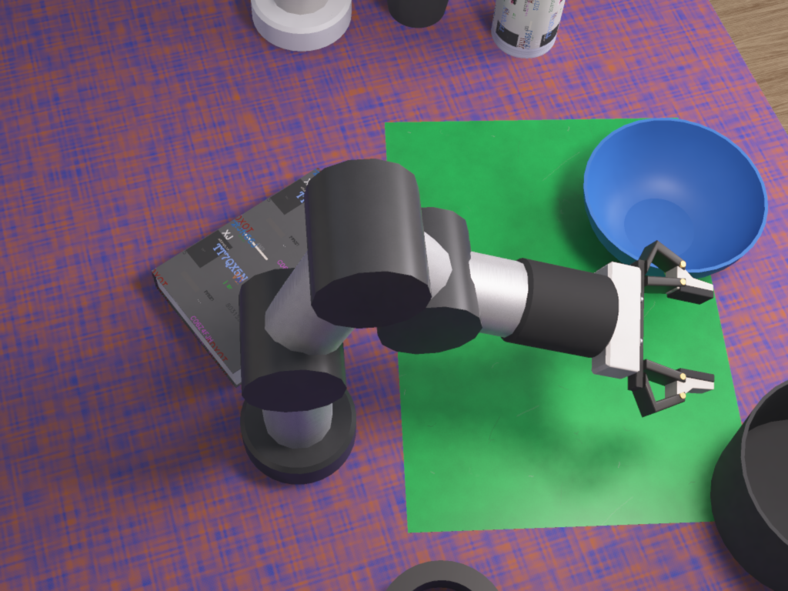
Prompt: What's the difference between how far the bowl located at x=675, y=195 is and how far pixel x=776, y=519 is from the camera in cm?
Response: approx. 15.2 cm

Prompt: Estimate how far from the lens pixel x=95, y=335 is. I need it in cm.
Response: approx. 104.2 cm

Prompt: Please tell me the depth of pixel x=175, y=32 as seen from the camera. I need it in cm.
Response: approx. 121.4 cm

Prompt: Distance of pixel x=477, y=239 from the lens in cm?
Response: approx. 110.7 cm

Prompt: So how far away from us is pixel x=235, y=399 in this picture in cm?
Response: approx. 101.8 cm

Prompt: Guess how far pixel x=639, y=422 is from the lens. I need it in cm.
Response: approx. 102.3 cm

Prompt: For this image, determine the depth of pixel x=728, y=195. I need it in cm.
Response: approx. 110.9 cm

